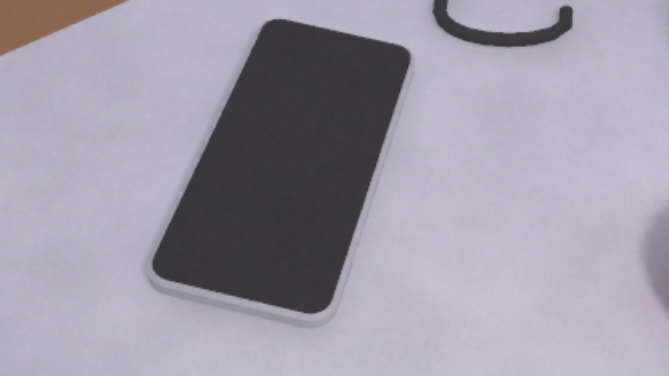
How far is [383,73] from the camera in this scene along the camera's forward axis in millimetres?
441

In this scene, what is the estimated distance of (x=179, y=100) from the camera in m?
0.439

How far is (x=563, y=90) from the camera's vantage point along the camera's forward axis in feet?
1.476

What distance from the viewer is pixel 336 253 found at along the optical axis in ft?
1.260

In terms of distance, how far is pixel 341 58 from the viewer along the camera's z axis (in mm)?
446

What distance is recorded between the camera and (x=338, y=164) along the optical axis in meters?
0.410

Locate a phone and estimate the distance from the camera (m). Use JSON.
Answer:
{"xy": [285, 175], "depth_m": 0.406}
